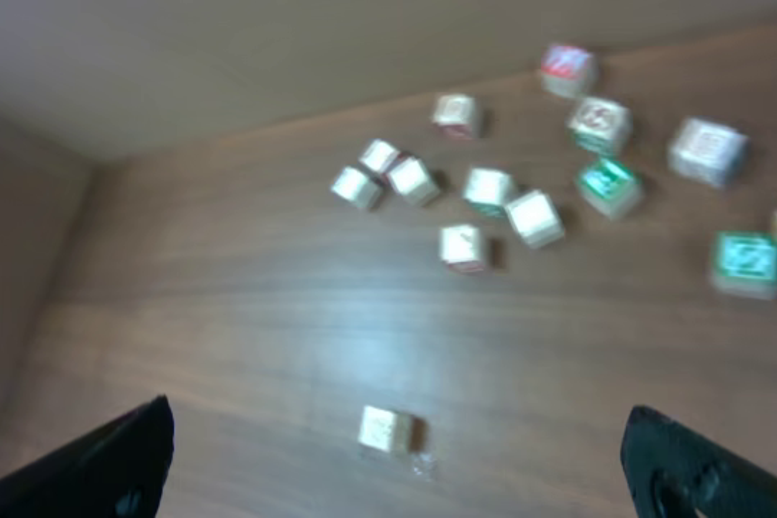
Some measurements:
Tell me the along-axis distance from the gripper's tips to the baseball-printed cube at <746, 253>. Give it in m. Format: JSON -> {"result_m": 0.200}
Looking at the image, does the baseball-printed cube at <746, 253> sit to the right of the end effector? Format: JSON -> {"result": true}
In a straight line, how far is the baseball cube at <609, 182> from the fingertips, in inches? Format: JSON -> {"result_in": 12.7}
